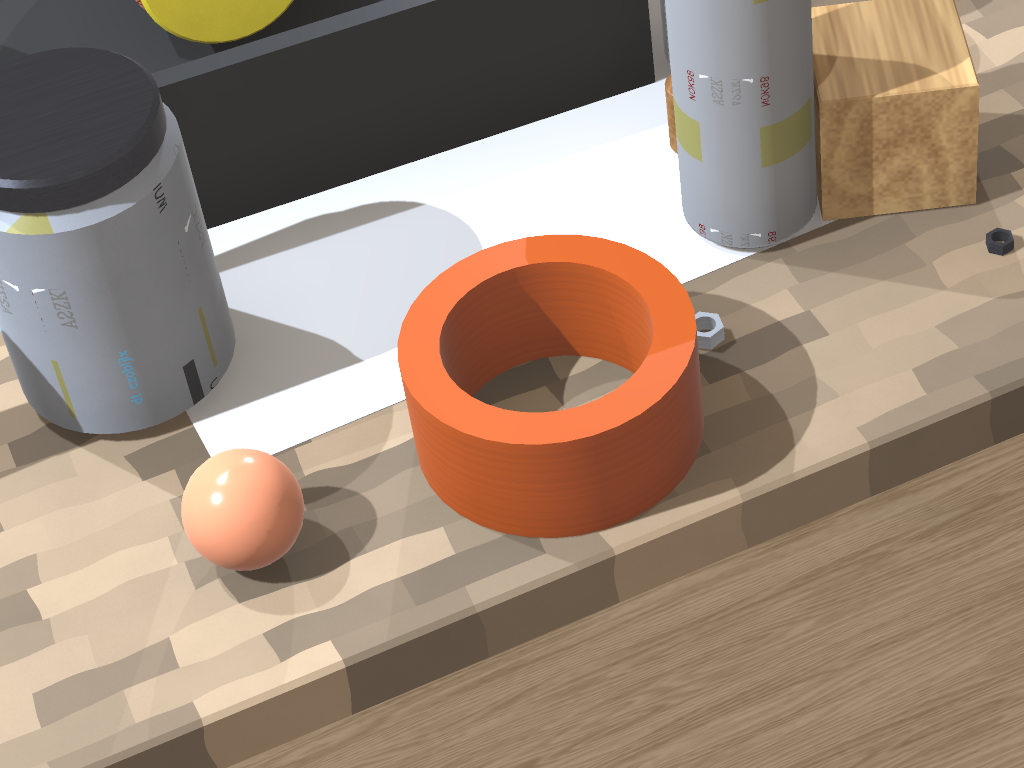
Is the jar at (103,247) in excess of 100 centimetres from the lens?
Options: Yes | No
No
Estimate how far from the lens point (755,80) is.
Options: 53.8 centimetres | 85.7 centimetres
85.7 centimetres
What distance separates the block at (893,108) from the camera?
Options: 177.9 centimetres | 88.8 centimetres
88.8 centimetres
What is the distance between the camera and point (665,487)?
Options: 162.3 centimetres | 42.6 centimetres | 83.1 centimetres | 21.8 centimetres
83.1 centimetres
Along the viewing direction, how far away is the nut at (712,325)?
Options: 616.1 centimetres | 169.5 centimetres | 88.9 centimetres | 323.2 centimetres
88.9 centimetres
